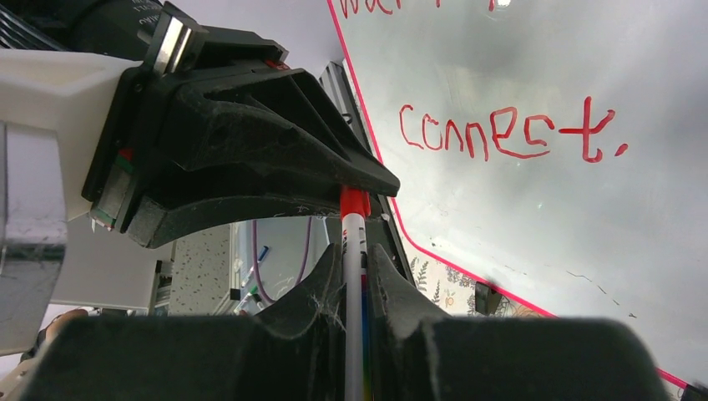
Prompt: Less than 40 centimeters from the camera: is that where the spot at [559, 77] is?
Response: yes

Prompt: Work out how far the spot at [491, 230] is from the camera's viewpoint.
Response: 28.3 centimeters

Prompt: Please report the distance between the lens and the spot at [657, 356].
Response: 20.8 centimeters

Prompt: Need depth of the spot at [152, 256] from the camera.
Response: 226.7 centimeters

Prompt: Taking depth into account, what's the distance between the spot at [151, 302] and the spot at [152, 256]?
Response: 29.9 centimeters

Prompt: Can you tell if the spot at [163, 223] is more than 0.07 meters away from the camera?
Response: yes

